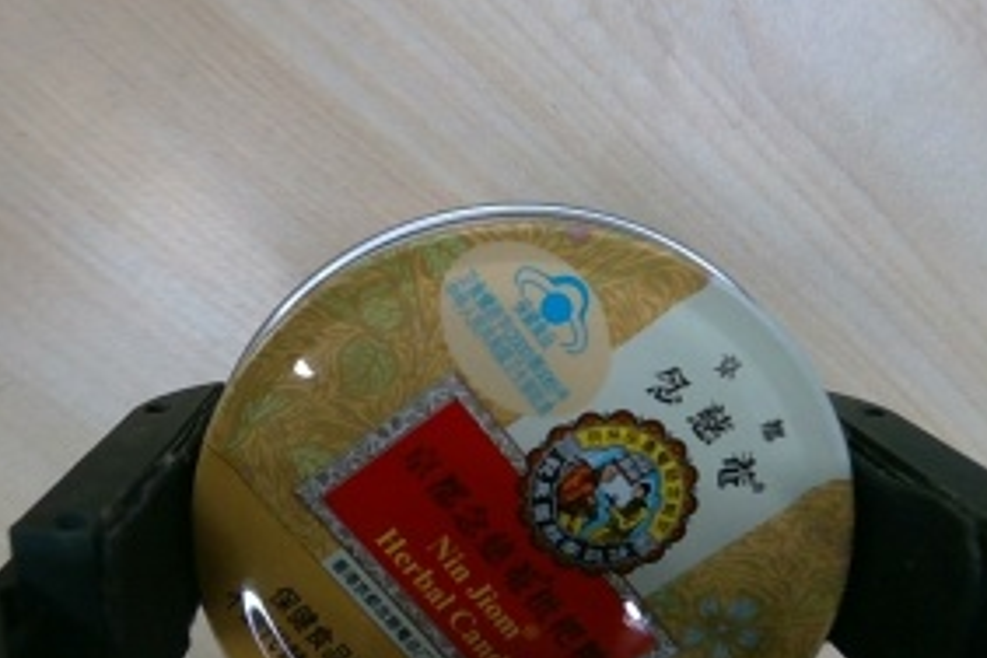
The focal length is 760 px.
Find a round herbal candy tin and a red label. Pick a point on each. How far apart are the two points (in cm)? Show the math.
Round herbal candy tin: at (523, 498), depth: about 6.9 cm
Red label: at (533, 621), depth: about 7.2 cm
Difference in the image plane: about 1.2 cm
Depth difference = 7.2 - 6.9 = 0.3 cm
Total distance = sqrt(difference in the image plane^2 + depth difference^2) = sqrt(1.2^2 + 0.3^2) = 1.2 cm
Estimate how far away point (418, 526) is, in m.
0.070
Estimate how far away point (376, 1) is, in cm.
13.2
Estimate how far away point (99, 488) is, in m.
0.067
